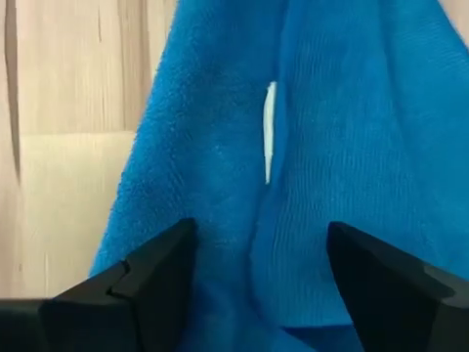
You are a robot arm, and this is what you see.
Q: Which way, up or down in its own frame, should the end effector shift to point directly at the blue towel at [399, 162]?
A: Move the gripper up.
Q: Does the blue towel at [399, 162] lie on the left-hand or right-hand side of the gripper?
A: Right for the blue towel at [399, 162].
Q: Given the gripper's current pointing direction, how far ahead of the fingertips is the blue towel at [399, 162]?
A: I'd say 0.016 meters.
